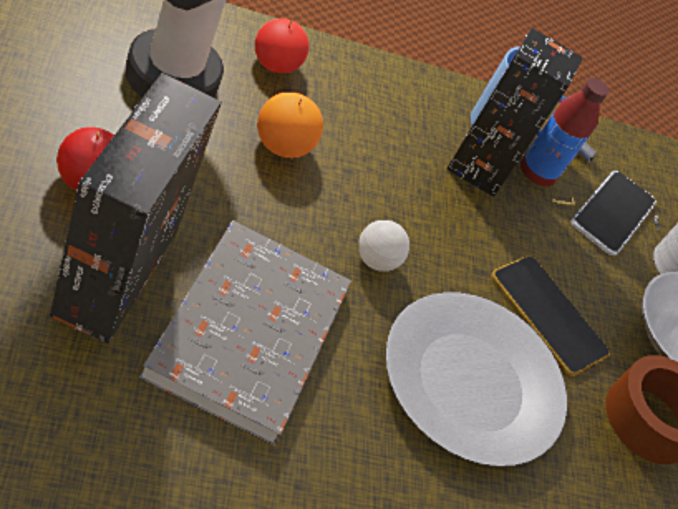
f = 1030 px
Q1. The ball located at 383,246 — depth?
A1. 1.110 m.

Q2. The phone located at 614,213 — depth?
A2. 1.335 m.

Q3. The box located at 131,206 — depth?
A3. 0.837 m.

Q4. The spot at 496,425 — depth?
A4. 1.072 m.

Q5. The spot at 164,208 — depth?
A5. 0.914 m.

